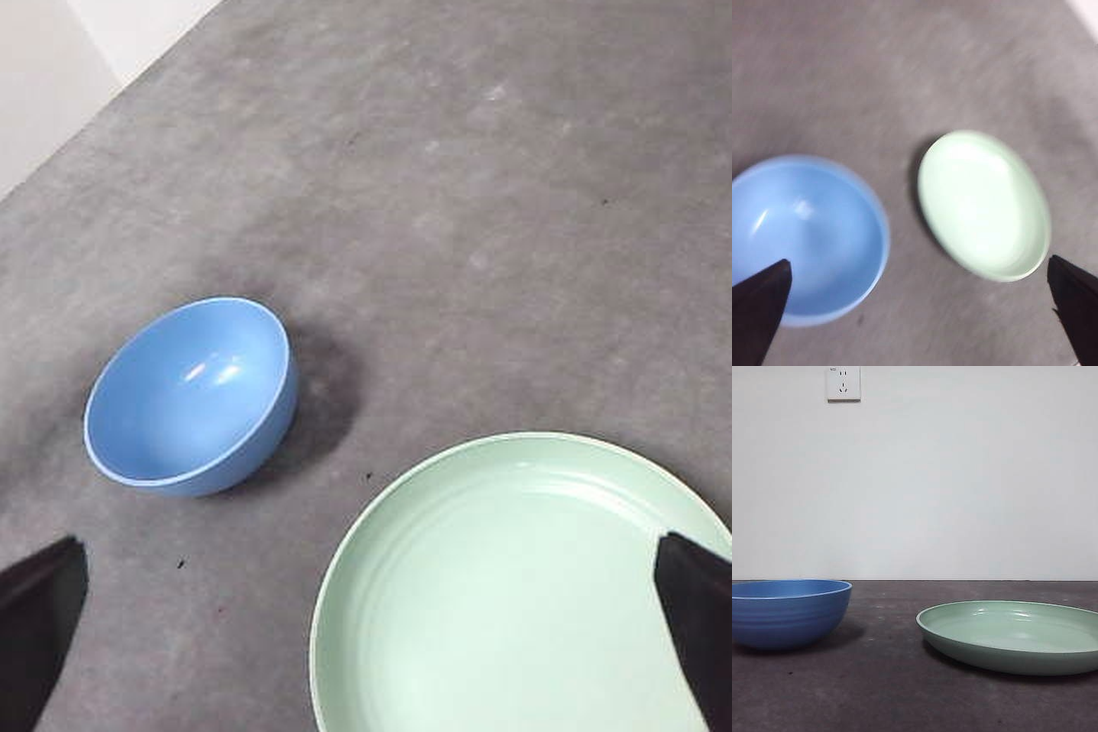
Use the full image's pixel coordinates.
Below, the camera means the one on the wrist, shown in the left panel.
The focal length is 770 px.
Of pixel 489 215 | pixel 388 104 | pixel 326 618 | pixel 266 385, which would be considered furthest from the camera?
pixel 388 104

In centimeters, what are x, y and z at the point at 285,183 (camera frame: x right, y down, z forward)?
(-6.7, -15.2, 64.6)

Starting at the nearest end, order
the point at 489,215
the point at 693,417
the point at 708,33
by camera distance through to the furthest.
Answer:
the point at 693,417 → the point at 489,215 → the point at 708,33

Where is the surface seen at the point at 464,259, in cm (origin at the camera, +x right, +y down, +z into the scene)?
(6.6, -7.2, 52.4)

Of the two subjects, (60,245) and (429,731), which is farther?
(60,245)

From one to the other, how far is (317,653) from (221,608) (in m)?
0.083

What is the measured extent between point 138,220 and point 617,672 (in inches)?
21.14

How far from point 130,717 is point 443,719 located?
0.170 m

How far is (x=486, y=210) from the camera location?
1.786 feet

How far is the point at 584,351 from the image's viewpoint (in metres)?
0.447

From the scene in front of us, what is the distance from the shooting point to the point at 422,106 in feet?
2.110

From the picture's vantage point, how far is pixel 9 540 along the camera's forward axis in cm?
51.4

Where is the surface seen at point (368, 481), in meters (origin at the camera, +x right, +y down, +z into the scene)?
(0.001, 0.066, 0.444)

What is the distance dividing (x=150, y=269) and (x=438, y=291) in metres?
0.259

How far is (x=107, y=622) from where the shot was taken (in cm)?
44.8

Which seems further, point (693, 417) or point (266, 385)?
point (266, 385)

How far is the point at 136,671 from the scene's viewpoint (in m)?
0.422

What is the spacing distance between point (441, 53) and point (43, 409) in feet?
1.450

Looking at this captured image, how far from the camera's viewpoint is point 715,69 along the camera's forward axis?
1.806ft

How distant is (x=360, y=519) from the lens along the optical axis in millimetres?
397

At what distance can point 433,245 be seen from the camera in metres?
0.542

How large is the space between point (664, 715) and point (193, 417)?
32.3 centimetres

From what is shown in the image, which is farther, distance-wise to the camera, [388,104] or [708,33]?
[388,104]
